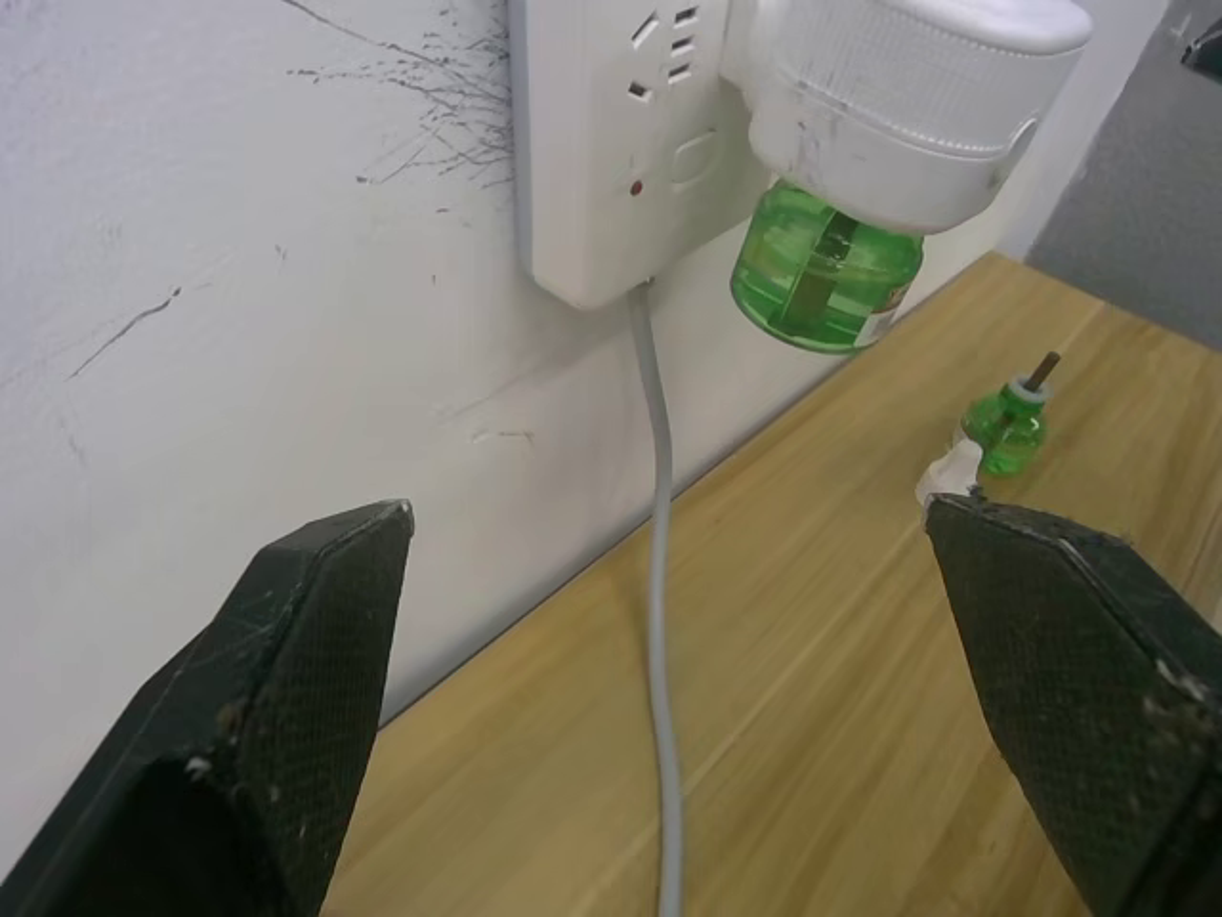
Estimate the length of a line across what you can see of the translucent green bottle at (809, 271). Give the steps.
Physical size ≈ 4.1 cm
Edges: (744, 243), (897, 308)
Size in the image = √((897 − 744)² + (308 − 243)²) = 166 px
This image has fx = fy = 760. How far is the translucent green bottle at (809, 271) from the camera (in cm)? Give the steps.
Depth = focal length × physical size ÷ size in the image = 760 × 4.1 ÷ 166 = 18.8 cm
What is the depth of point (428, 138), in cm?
18.0
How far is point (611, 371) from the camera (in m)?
0.296
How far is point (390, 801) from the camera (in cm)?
28.0
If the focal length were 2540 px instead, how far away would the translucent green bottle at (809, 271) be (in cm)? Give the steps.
Depth = focal length × physical size ÷ size in the image = 2540 × 4.1 ÷ 166 = 62.7 cm
